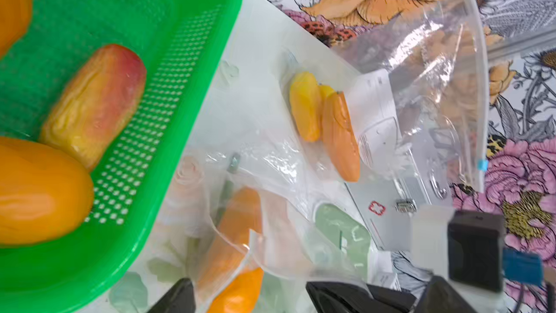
To find the mango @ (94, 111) in a copy of this photo flipped top-to-bottom, should you look on the right or left?

Left

If the camera turned toward the mango and badly overshot, from which edge of the view would the mango leave, left or right?

Right

